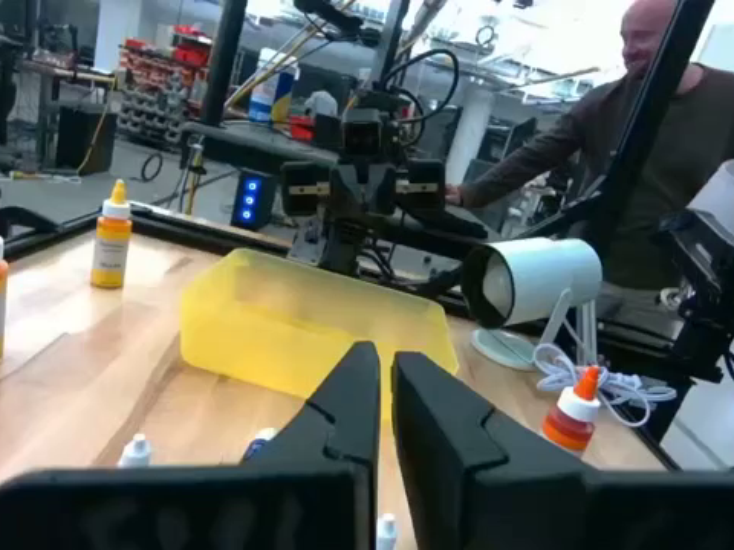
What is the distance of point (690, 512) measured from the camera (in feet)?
0.123

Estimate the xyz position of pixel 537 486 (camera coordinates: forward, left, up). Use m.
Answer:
(0.046, -0.016, -0.020)

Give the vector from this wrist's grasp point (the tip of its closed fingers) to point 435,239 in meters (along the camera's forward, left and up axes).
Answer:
(0.633, -0.095, 0.073)

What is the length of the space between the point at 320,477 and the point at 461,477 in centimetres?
3.3

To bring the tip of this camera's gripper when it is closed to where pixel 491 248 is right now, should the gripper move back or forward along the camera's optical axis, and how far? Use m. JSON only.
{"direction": "forward", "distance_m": 0.530}

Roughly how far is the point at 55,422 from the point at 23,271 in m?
0.213

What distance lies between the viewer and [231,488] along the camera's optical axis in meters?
0.035

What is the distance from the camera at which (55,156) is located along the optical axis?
319.9 centimetres

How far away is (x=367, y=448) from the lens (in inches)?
2.43

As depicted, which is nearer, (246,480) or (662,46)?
(246,480)

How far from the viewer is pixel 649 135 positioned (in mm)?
679

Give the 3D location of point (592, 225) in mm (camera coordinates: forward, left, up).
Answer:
(732, -326, 72)

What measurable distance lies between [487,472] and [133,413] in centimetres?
31.1

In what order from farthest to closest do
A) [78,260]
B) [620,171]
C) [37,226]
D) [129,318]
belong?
[620,171], [37,226], [78,260], [129,318]

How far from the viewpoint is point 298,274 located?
52.6 cm

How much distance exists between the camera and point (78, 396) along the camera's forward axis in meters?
0.311

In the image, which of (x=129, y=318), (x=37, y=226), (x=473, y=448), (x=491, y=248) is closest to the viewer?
(x=473, y=448)

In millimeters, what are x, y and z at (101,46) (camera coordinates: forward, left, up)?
(3412, 1881, 1620)

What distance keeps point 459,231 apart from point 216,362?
0.451m

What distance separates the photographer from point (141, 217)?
2.131 feet

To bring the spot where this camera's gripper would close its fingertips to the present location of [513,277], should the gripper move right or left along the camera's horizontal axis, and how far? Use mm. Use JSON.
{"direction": "right", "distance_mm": 170}

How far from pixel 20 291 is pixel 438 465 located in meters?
0.449

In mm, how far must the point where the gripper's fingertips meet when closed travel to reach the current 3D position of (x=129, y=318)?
367

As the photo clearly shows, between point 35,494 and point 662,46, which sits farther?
point 662,46

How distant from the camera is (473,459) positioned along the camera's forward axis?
0.201 feet

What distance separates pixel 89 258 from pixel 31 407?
9.23 inches

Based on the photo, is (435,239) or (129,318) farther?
(435,239)
